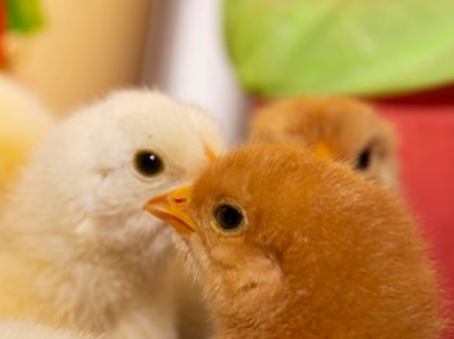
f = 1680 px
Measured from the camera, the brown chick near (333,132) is 30 cm away.
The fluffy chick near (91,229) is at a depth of 27 cm.
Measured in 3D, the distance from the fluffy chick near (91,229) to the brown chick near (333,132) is 6 cm.
